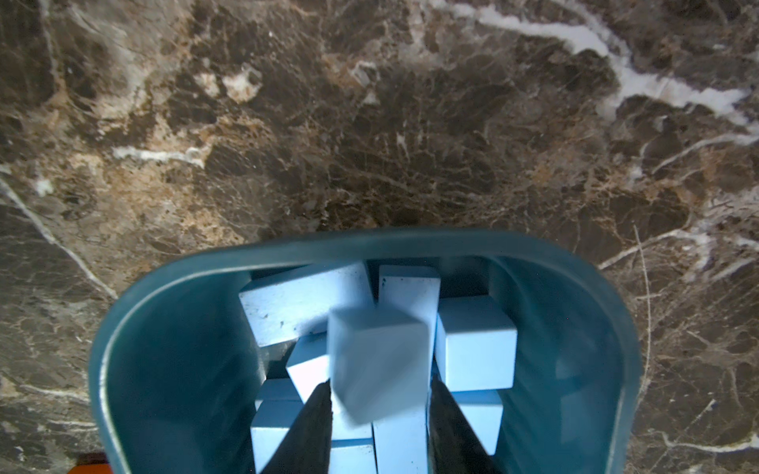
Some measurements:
[request] How far forward until the jaws are level with the pale blue block at (288, 301), in cm? Digits only.
[reply] 3.7
[request] Would you say the dark teal tray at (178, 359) is left or right of the gripper?
[reply] left
[request] State whether the pale blue block at (288, 301) appears left or right of the gripper.
[reply] left
